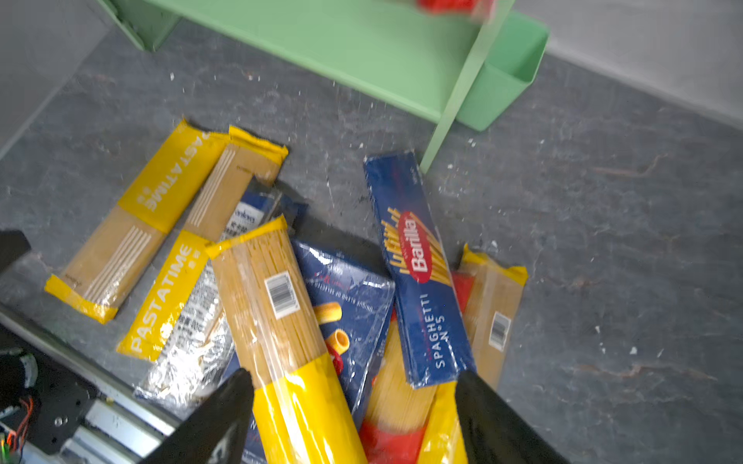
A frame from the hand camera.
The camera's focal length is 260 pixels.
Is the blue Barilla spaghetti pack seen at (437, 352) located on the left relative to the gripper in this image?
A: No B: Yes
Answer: A
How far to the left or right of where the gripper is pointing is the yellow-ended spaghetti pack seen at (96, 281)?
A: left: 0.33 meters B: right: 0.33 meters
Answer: A
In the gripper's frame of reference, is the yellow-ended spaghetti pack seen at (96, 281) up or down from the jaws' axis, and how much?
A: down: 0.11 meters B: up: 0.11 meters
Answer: A
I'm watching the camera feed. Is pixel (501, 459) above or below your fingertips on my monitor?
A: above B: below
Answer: B
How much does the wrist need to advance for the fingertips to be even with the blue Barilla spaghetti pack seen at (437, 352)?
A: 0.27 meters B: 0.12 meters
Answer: B
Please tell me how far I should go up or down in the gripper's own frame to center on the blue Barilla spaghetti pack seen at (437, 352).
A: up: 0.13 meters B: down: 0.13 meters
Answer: B
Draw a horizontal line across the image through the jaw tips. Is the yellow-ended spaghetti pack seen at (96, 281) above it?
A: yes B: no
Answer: A
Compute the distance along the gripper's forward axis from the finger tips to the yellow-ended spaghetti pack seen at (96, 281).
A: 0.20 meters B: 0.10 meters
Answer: A
